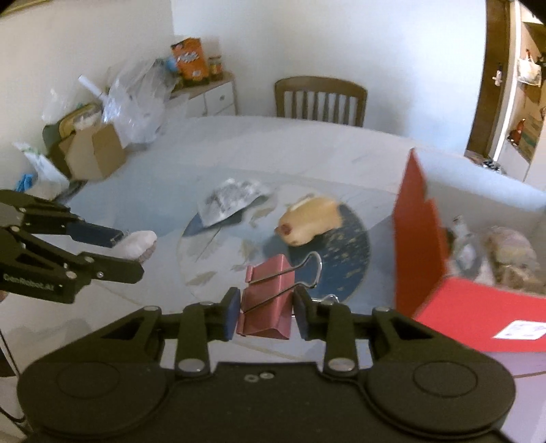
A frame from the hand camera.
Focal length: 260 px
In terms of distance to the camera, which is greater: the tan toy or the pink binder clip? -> tan toy
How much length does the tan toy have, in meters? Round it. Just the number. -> 0.08
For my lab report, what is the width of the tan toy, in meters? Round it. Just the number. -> 0.04
